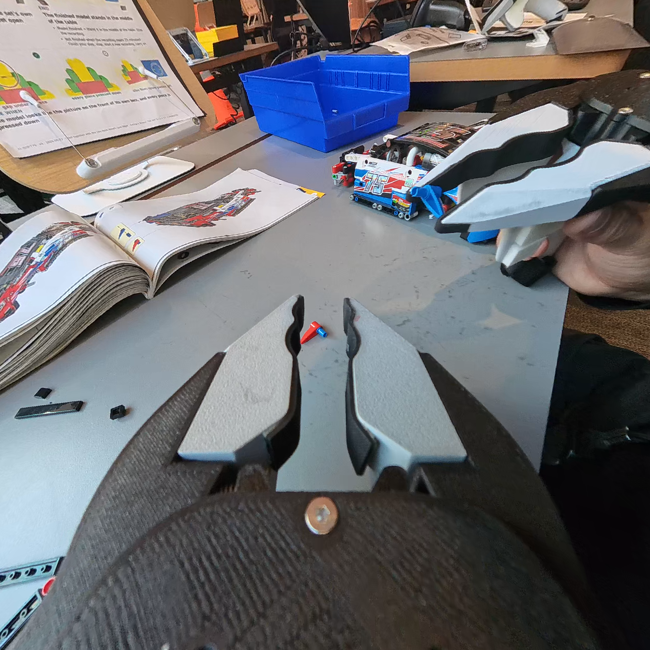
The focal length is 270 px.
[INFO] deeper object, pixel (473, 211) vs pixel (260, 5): pixel (260, 5)
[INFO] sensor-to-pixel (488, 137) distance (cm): 15.0
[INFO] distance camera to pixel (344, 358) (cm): 21.0
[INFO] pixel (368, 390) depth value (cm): 8.0
